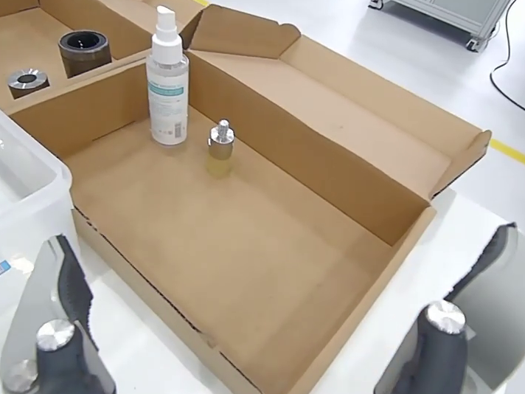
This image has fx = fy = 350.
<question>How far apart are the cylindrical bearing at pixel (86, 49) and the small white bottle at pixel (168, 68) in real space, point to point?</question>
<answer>roughly 4.4 in</answer>
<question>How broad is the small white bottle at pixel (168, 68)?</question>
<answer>roughly 1.5 in</answer>
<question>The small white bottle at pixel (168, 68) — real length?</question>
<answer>roughly 5.3 in</answer>
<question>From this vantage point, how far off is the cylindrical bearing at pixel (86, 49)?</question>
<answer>roughly 14.3 in</answer>
